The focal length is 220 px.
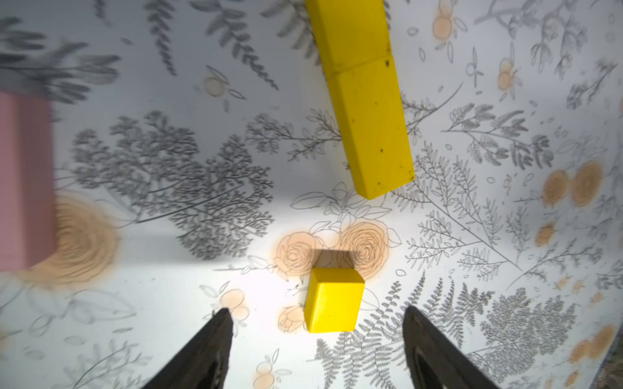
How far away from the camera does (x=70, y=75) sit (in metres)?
0.08

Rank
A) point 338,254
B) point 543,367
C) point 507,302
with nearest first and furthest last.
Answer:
point 338,254, point 507,302, point 543,367

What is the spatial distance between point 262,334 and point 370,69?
147 millimetres

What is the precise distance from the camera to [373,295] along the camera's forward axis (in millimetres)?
148

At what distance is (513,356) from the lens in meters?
0.21

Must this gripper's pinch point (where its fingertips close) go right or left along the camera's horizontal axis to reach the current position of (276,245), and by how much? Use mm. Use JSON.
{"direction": "left", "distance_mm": 21}

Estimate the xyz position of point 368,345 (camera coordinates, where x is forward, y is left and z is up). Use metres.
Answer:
(0.157, -0.039, -0.102)

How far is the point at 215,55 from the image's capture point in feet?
0.31

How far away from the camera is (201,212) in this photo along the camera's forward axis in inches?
4.21

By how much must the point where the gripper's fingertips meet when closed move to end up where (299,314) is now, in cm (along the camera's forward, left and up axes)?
(4.0, 0.9, -2.0)

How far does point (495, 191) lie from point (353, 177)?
116 millimetres

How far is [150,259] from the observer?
0.10 metres

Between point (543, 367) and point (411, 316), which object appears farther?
point (543, 367)

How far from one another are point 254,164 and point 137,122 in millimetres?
50

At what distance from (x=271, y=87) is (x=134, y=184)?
0.07 metres

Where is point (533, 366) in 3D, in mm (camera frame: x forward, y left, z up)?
(230, -231, -172)

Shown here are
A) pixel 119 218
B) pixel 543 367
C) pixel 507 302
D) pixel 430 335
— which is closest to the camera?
pixel 430 335

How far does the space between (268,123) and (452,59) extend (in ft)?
0.37

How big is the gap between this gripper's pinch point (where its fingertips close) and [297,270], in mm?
36

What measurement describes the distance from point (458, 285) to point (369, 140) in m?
0.14

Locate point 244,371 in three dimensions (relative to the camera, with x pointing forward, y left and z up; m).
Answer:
(0.133, 0.043, -0.102)

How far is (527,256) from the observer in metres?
0.19

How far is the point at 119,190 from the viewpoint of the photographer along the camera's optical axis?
0.314 ft

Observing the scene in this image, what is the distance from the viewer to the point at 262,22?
0.10m

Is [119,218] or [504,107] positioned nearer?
[119,218]

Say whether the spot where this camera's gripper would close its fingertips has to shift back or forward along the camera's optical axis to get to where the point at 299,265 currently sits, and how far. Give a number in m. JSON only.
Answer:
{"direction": "forward", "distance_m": 0.033}

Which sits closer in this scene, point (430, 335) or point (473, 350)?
point (430, 335)
